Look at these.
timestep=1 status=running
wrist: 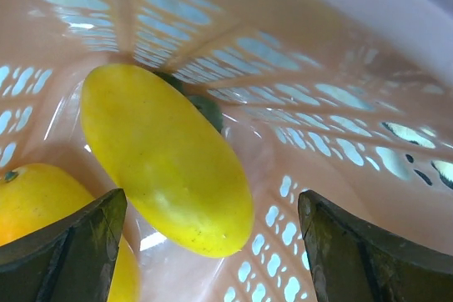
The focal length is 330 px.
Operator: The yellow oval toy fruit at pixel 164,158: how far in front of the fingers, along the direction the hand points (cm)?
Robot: 0.9 cm
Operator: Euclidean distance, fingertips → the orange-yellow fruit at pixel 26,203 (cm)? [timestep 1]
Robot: 8.6 cm
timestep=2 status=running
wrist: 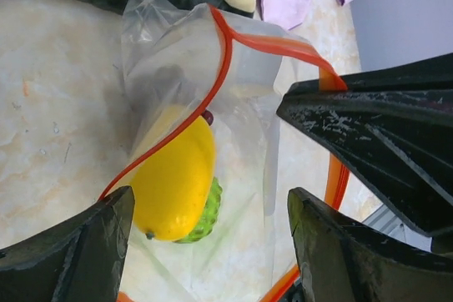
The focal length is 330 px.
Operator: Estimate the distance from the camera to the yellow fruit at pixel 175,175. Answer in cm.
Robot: 24.4 cm
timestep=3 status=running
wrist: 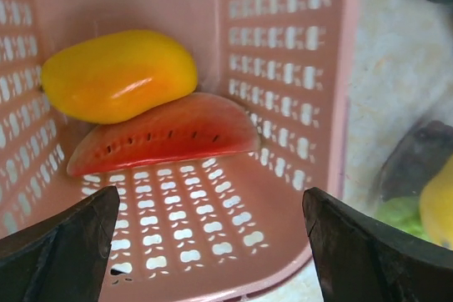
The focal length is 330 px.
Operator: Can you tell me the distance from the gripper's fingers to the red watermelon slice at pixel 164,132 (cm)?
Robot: 12.1 cm
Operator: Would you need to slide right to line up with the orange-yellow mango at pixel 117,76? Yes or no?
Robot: no
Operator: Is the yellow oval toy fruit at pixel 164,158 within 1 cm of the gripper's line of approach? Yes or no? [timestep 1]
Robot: no
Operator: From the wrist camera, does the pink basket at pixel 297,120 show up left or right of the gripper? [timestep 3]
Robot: right
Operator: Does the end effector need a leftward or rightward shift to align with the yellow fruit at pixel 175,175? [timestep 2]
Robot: left
